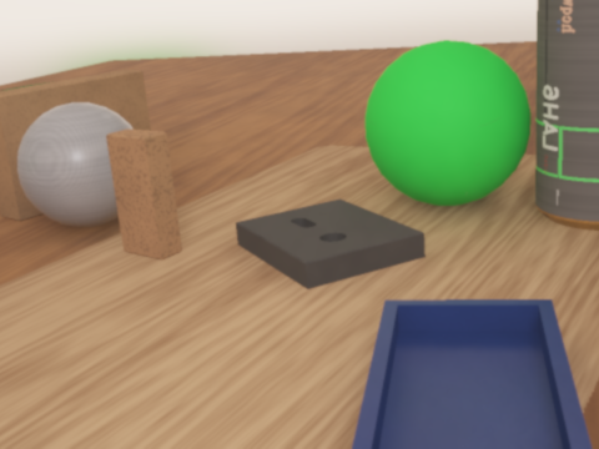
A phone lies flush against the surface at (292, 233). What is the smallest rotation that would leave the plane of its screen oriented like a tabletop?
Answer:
1 deg
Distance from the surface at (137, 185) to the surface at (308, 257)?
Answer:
8.0 centimeters
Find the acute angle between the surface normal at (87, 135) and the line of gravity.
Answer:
52 deg
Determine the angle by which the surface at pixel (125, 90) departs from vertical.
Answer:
0 deg
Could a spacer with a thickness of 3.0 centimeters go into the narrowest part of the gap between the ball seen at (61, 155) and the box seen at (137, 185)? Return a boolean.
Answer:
false
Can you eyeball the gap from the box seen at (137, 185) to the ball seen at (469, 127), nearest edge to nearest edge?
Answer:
8.7 centimeters
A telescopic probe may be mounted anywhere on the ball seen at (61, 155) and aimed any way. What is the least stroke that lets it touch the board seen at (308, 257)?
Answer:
6.0 centimeters
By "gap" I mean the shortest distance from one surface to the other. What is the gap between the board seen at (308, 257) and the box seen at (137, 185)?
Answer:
2.3 centimeters
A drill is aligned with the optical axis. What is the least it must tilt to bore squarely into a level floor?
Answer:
73 deg
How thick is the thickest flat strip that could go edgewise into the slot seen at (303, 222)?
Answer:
0.7 centimeters
